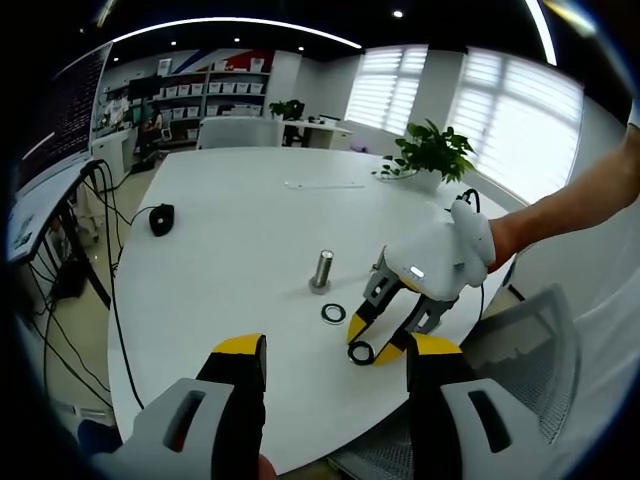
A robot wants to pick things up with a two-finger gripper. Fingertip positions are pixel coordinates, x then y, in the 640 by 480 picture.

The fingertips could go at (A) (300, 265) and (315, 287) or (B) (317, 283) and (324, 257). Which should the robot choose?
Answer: B

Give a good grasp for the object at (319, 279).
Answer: [[305, 267], [339, 273]]

